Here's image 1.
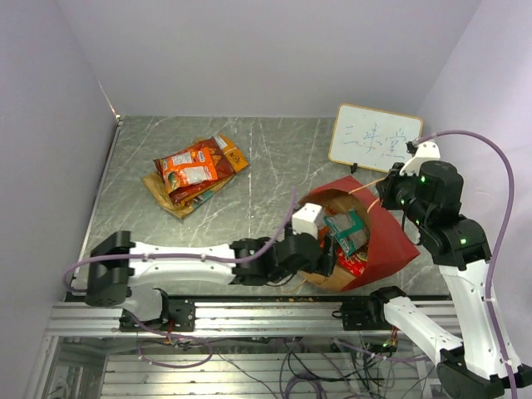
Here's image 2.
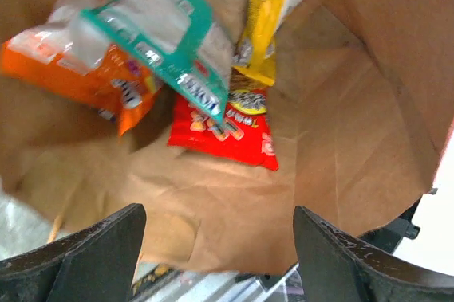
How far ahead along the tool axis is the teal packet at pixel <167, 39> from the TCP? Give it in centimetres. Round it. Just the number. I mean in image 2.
17
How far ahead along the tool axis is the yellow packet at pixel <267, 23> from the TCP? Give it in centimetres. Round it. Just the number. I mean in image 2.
25
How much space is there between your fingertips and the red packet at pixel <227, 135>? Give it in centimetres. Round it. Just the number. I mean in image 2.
16
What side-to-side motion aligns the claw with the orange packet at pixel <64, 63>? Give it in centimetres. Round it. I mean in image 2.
left by 13
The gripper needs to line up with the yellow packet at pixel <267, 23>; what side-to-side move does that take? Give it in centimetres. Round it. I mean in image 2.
right by 3
